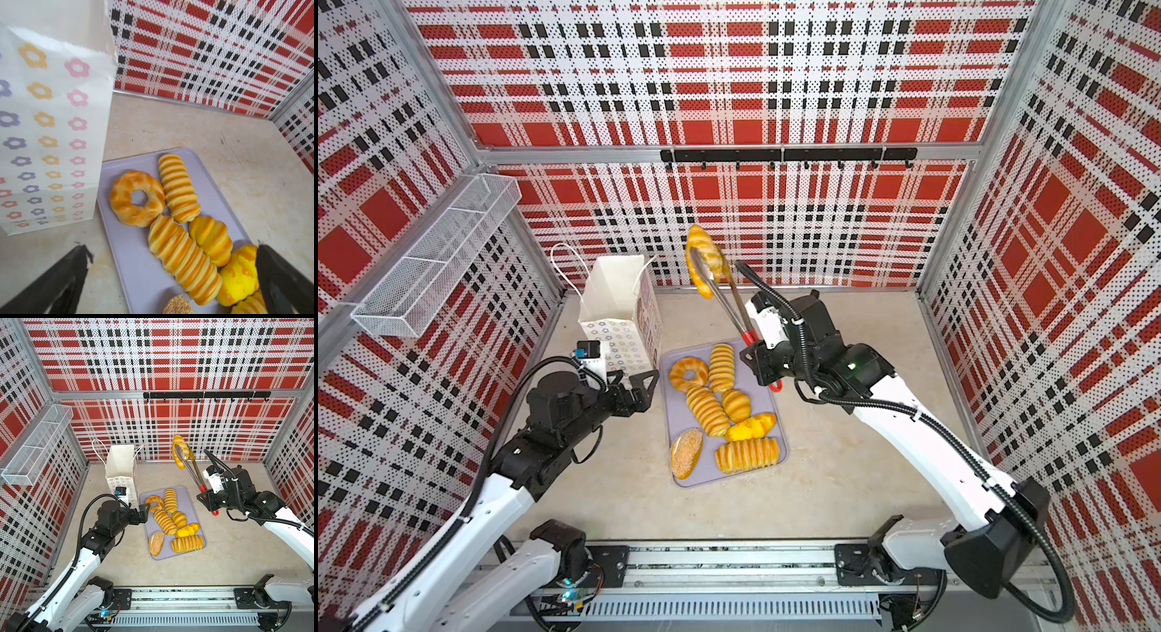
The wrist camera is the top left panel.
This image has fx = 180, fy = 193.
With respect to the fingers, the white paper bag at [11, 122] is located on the left.
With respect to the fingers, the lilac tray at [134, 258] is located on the left.
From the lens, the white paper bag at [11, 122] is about 12.7 cm away.
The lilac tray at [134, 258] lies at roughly 29.1 cm from the camera.
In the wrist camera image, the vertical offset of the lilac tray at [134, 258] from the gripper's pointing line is 18.5 cm down.
